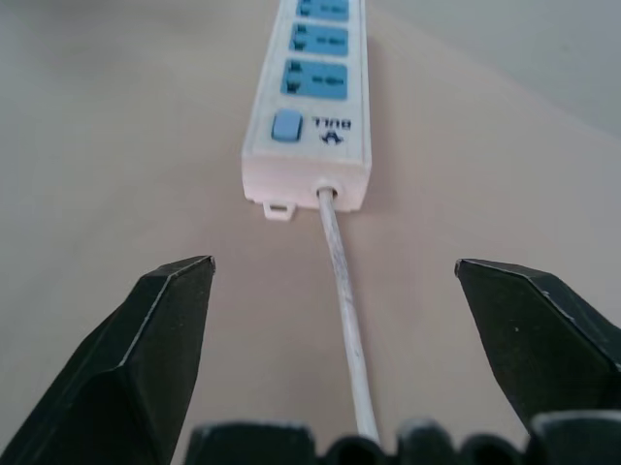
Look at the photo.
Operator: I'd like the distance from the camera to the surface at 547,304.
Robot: 7cm
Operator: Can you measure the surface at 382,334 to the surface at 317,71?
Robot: 14cm
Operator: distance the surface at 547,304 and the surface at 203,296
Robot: 7cm
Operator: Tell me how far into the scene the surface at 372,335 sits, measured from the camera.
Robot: 17cm
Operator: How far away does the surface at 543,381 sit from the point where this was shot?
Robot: 7cm
